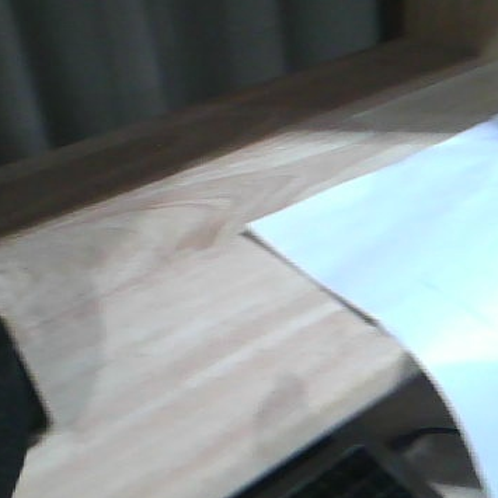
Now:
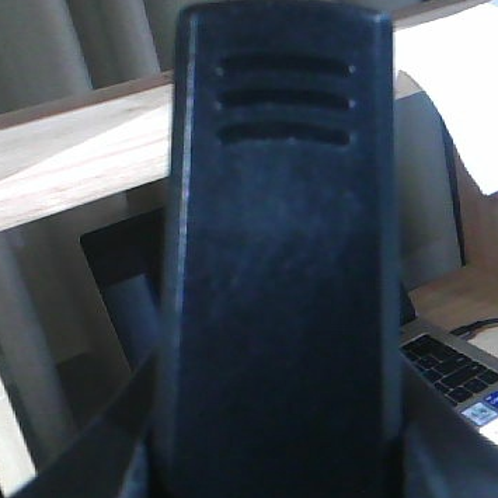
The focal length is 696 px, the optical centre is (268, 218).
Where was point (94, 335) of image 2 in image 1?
out of view
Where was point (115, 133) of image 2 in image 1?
out of view
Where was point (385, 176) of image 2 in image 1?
moved
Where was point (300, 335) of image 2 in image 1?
moved
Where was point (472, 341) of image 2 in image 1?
[409, 454]
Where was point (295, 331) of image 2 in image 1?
moved
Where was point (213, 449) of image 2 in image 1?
moved
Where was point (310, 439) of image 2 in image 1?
moved
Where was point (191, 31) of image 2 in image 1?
out of view
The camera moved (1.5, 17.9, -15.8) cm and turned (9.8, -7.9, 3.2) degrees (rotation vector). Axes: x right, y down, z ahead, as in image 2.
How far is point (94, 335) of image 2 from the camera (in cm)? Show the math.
In image 1: out of view, so can't triangulate
Depth ≈ 72.8 cm
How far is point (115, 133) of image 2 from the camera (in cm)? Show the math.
In image 1: out of view, so can't triangulate
Depth ≈ 39.2 cm
